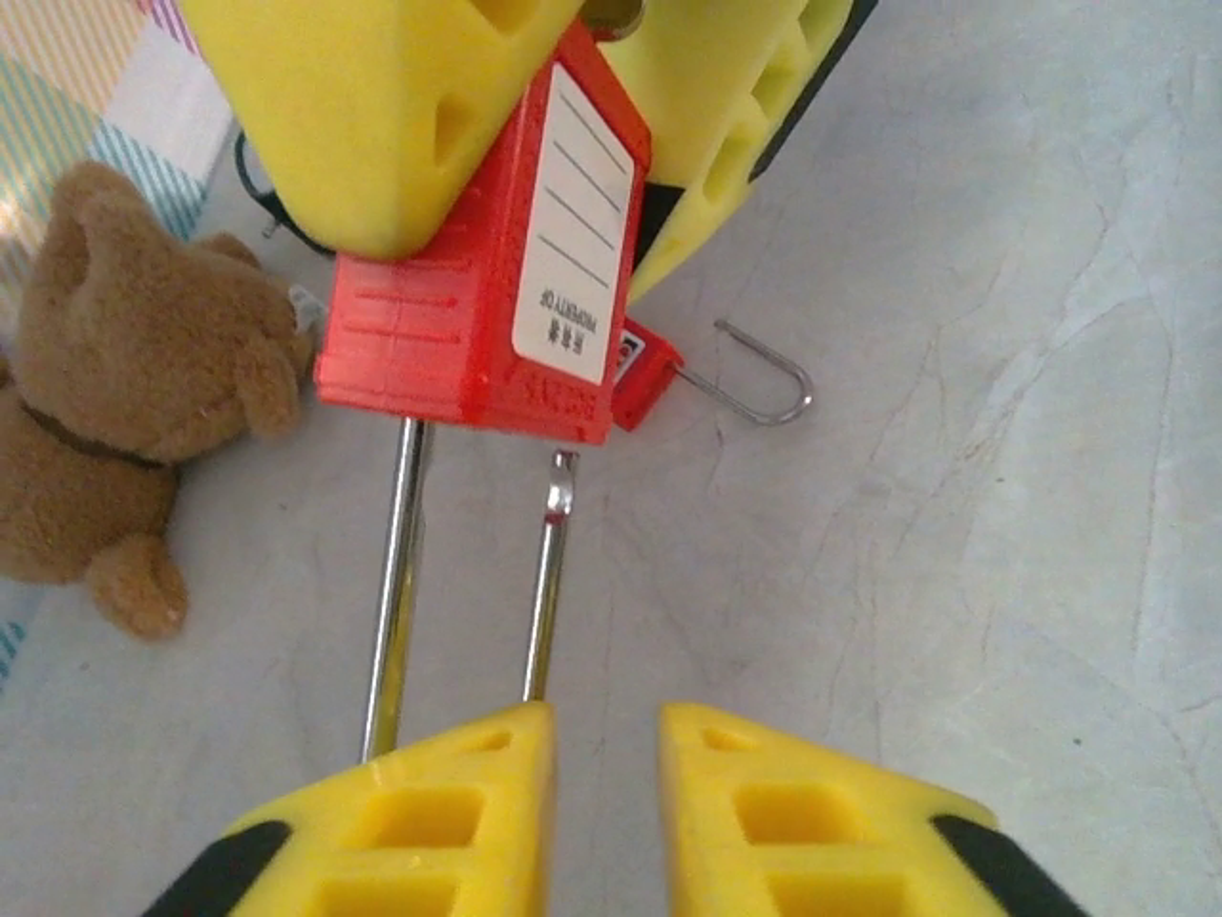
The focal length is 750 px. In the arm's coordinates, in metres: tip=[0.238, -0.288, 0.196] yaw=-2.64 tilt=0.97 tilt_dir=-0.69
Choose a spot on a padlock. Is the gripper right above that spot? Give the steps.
Padlock: pixel (478, 289)
Spot straight below the gripper: (875, 769)
Offset right in the picture: about 0.009 m, after correcting for the viewing angle (in raw pixels, the point is left of the landing spot)
Offset up in the picture: about 0.039 m
Picture right, in the arm's axes = (cos(yaw), sin(yaw)) = (cos(-2.64), sin(-2.64)) = (-0.877, -0.481)
Picture up, in the arm's axes = (-sin(yaw), cos(yaw)) = (0.481, -0.877)
Move = offset right * picture right + offset up * picture up = 0.009 * (-0.877, -0.481) + 0.039 * (0.481, -0.877) = (0.011, -0.039) m
Target = tip + move = (0.238, -0.288) + (0.011, -0.039) = (0.249, -0.327) m
Length of the move = sqrt(0.011^2 + (-0.039)^2) = 0.041 m
Lined up (within 0.02 m)? 0.041 >= 0.02, so no
